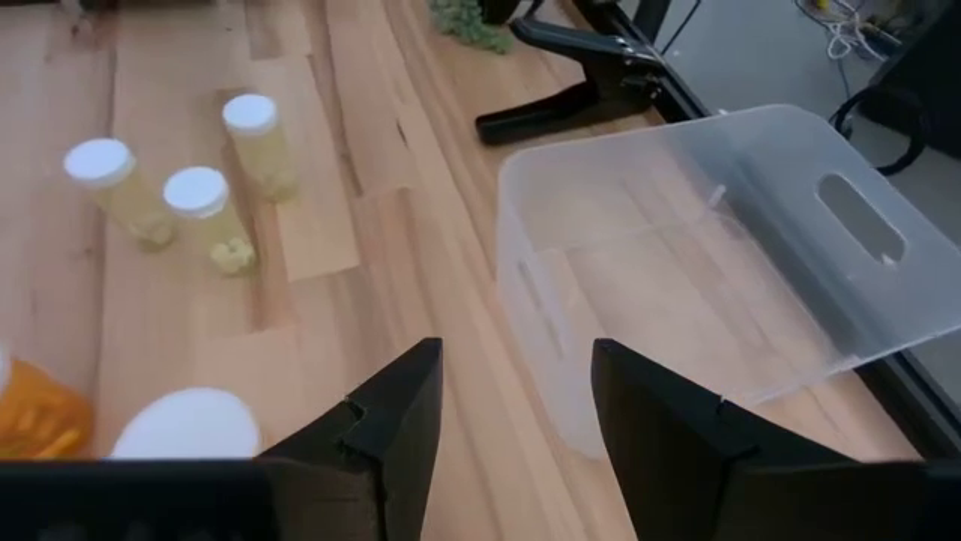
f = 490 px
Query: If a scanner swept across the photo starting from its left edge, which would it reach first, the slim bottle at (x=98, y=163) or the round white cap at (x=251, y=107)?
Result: the slim bottle
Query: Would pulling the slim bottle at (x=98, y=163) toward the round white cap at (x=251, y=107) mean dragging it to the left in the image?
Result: no
